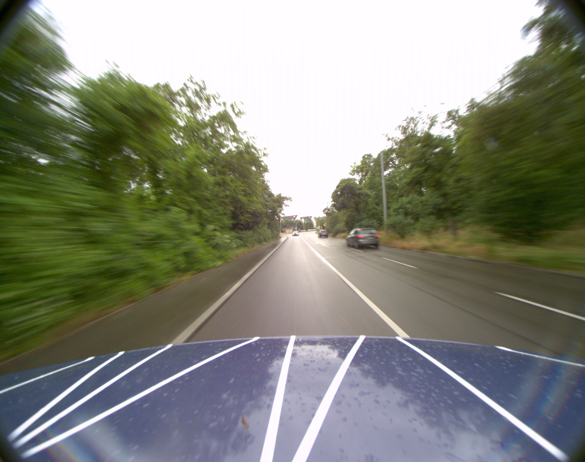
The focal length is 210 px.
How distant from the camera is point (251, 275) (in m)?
7.44

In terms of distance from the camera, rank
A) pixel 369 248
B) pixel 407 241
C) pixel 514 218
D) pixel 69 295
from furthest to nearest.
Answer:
pixel 407 241
pixel 369 248
pixel 514 218
pixel 69 295

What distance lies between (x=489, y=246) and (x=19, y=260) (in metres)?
13.4

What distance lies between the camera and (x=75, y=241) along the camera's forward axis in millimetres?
4721

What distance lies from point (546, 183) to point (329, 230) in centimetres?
4147

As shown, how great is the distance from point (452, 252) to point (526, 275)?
3331mm

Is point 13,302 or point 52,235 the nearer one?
point 13,302

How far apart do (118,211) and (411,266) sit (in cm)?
1036

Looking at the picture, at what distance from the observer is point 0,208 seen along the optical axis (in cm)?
265

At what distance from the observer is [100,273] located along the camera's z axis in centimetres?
410

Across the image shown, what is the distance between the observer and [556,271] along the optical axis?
19.7ft

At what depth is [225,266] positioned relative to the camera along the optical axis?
9879mm

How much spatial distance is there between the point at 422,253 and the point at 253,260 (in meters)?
9.89

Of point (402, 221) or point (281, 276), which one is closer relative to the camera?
point (281, 276)

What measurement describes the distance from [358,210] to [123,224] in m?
25.5

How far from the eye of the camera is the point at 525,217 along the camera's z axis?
24.7ft

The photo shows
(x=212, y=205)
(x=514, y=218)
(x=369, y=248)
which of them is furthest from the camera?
(x=369, y=248)

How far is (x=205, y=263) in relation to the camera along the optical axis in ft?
26.7

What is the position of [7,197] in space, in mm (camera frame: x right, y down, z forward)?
(-4176, -527, 3001)

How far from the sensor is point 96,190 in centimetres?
546

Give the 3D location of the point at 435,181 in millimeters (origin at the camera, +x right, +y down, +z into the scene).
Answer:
(8287, -3007, 12024)

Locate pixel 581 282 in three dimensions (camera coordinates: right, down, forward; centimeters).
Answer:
(747, 128, 533)

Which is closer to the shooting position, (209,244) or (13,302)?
(13,302)
